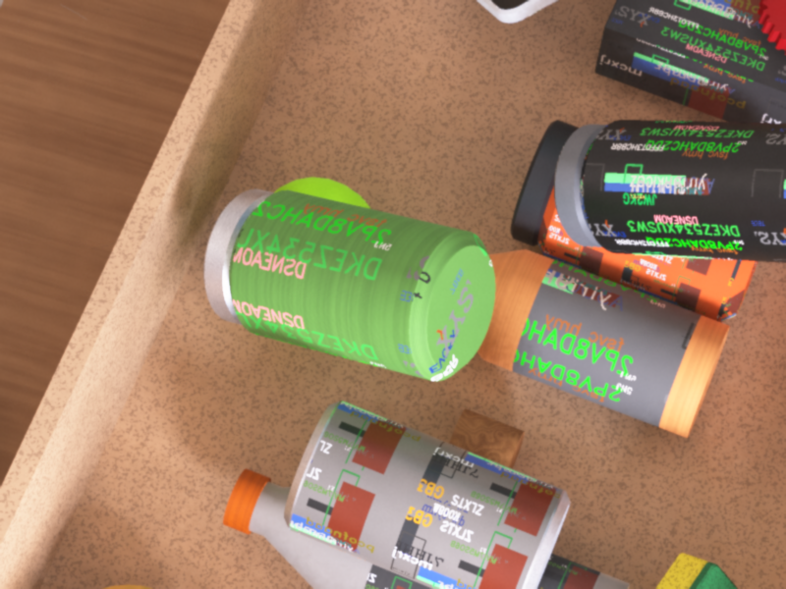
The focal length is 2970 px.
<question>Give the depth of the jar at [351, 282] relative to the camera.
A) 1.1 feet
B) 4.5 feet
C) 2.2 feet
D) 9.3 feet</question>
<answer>B)</answer>
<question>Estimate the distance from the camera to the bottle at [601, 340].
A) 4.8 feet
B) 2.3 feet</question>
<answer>A)</answer>
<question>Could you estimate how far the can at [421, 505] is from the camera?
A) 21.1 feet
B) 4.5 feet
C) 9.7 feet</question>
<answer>B)</answer>
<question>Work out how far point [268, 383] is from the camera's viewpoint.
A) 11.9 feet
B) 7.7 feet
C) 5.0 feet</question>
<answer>C)</answer>
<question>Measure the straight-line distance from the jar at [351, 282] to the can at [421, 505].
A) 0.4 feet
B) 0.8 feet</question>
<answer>A)</answer>
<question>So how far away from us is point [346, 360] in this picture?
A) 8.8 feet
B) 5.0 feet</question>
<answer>B)</answer>
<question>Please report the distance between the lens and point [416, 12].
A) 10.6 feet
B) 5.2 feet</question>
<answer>B)</answer>
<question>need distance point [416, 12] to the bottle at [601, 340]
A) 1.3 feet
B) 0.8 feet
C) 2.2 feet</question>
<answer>B)</answer>
